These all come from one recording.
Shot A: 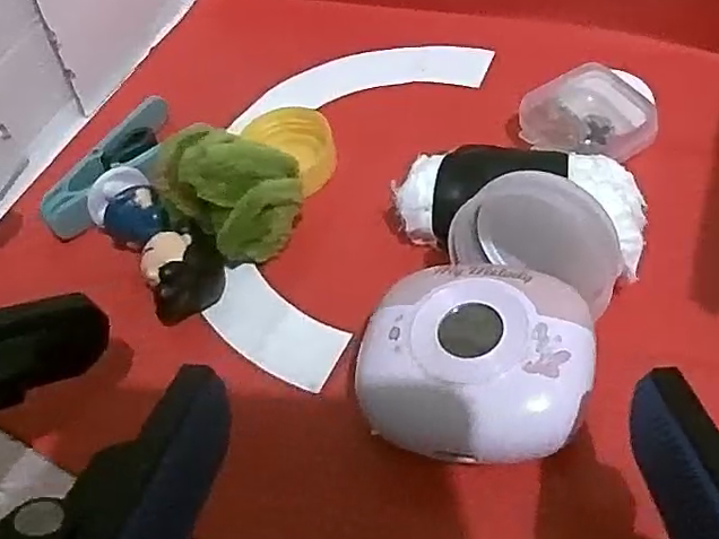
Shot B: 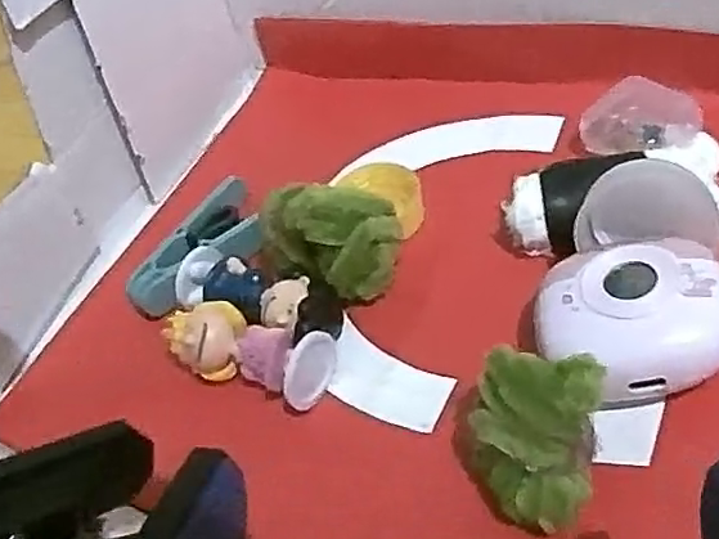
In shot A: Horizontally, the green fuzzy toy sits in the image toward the left.
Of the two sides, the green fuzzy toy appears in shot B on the right.
